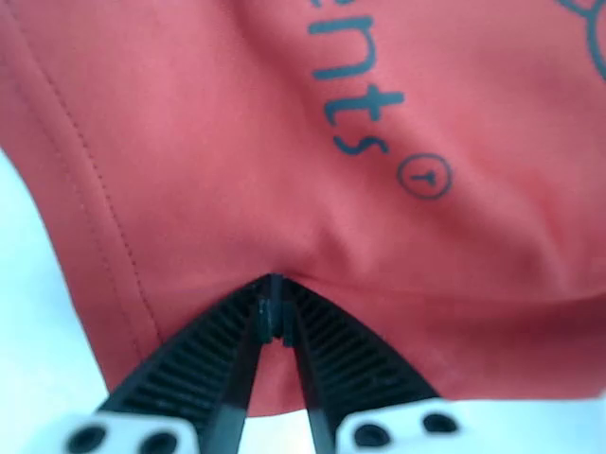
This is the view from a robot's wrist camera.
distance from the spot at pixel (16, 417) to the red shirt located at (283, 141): 12.8 centimeters
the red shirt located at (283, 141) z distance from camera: 11.5 centimeters
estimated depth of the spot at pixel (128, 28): 10.3 centimeters
